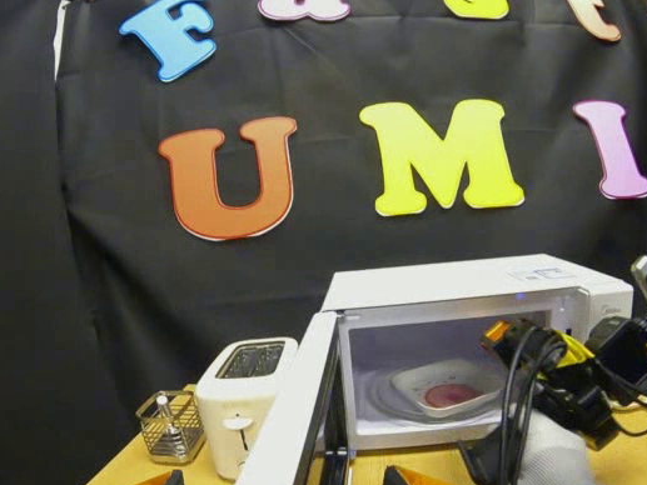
The image puts the white toaster at x=242, y=400 at a depth of 16.2 inches.
The camera sees point x=104, y=431 at a depth of 29.0 inches.
Of the pair the white microwave at x=483, y=290 and point x=18, y=183, the one farther out is point x=18, y=183.
The range from the camera to point x=182, y=181 is 32.5 inches.
The image puts point x=310, y=419 at a depth of 8.1 inches.
The estimated depth of point x=348, y=479 from the camera is 15.7 inches.
